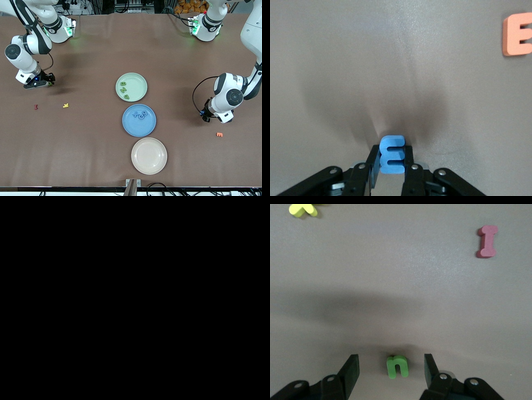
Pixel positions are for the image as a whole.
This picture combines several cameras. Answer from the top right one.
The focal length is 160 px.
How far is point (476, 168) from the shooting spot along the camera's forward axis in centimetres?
15.6

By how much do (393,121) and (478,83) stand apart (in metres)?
0.086

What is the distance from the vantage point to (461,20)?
0.442 ft

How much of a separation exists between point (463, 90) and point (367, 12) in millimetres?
110

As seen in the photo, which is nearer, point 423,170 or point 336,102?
point 423,170

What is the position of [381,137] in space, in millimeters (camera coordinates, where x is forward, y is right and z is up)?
(157, -21, -37)

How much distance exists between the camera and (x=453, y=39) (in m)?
0.138

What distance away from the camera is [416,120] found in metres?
0.152

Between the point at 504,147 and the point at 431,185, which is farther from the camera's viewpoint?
the point at 504,147

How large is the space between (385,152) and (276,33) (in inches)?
5.98

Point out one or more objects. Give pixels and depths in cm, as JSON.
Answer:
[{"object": "orange letter", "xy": [517, 33], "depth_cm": 12.7}]

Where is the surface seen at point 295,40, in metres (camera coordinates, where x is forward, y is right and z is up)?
(0.148, -0.100, 0.055)

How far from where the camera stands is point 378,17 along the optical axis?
0.457 feet

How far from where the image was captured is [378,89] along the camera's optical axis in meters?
0.150

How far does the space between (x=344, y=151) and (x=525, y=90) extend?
181 mm

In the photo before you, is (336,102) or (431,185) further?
(336,102)

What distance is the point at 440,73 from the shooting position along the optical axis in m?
0.143

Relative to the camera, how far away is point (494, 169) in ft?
0.507
